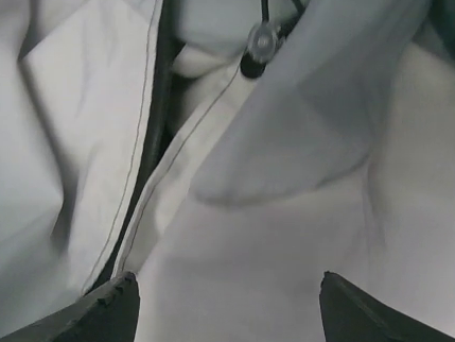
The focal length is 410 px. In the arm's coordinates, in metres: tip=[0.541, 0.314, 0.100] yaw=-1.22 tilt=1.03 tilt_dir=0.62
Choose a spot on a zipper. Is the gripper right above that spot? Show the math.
Zipper: at (153, 113)
Spot straight below the gripper: (280, 280)
Offset right in the image: about -0.049 m
Offset up in the image: about 0.078 m
Image right, in the arm's axes = (cos(yaw), sin(yaw)) = (cos(-1.22), sin(-1.22)) = (0.344, -0.939)
Image up, in the arm's axes = (-sin(yaw), cos(yaw)) = (0.939, 0.344)
Move = offset right * image right + offset up * image up = -0.049 * (0.344, -0.939) + 0.078 * (0.939, 0.344) = (0.056, 0.073) m
Goal = tip + move = (0.541, 0.314) + (0.056, 0.073) = (0.597, 0.387) m
Distance to move = sqrt(0.056^2 + 0.073^2) = 0.092 m
Lined up (within 0.02 m)? 0.092 >= 0.02, so no
